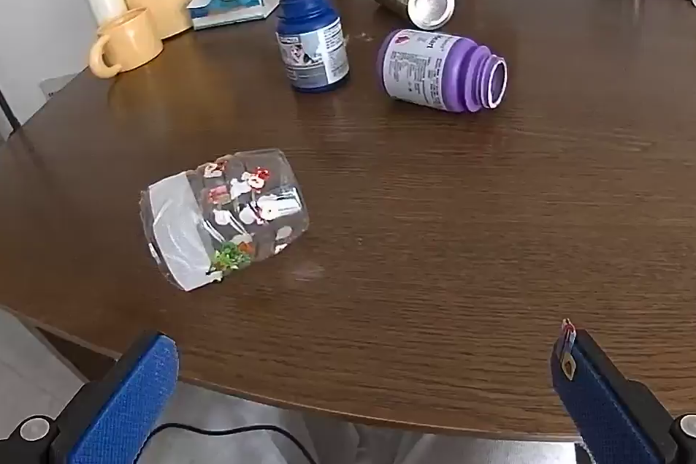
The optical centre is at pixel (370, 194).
pos of the blue jar relative to cam, x right, y down, z forward, in centimeters
(-5.0, -13.9, 39.9)
What is the position of the purple bottle in centimeters, measured from the camera along the axes x right, y down, z forward?
(5.8, -9.7, 33.1)
pos of the yellow mug relative to cam, x right, y down, z forward, in centimeters
(-36.2, -23.5, 57.7)
